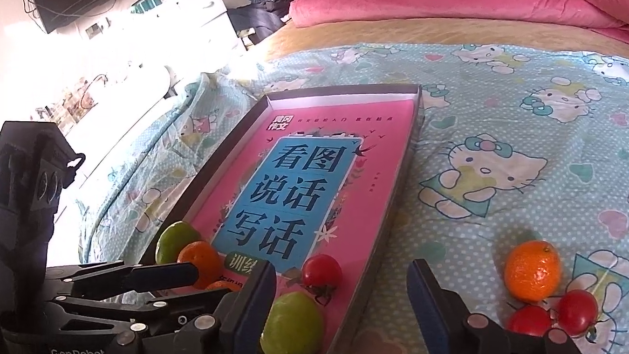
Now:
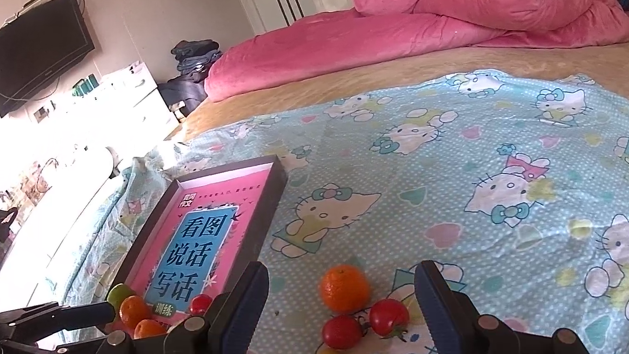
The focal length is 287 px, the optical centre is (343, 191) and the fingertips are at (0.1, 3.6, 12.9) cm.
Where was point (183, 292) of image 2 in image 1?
[279, 244]
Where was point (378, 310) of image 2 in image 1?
[572, 303]
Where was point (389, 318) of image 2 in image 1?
[584, 314]
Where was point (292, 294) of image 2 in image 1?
[456, 268]
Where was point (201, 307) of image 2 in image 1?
[324, 274]
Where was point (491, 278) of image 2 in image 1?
out of view
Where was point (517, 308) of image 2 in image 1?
out of view
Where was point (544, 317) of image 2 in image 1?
out of view
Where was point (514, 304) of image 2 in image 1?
out of view
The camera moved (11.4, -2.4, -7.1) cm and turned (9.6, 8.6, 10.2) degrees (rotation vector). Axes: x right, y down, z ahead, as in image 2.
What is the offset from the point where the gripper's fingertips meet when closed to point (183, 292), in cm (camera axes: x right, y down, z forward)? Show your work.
In image 1: (279, 244)
Lens distortion: too large to triangulate
Estimated depth: about 28.8 cm
Right of the camera: about -19.1 cm
Down from the camera: about 12.0 cm
Offset = (right, down, depth) - fingertips = (-19.1, 12.0, 28.8) - (0.1, 3.6, 12.9) = (-19.2, 8.4, 15.9) cm
If I closed now, would that point be between the fingertips? no
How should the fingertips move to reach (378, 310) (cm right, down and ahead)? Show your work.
In image 1: (572, 303)
Lens distortion: too large to triangulate
Estimated depth: about 20.9 cm
Right of the camera: about 2.7 cm
Down from the camera: about 9.2 cm
Offset = (right, down, depth) - fingertips = (2.7, 9.2, 20.9) - (0.1, 3.6, 12.9) = (2.6, 5.6, 8.0) cm
If I closed now, would that point be between the fingertips? no
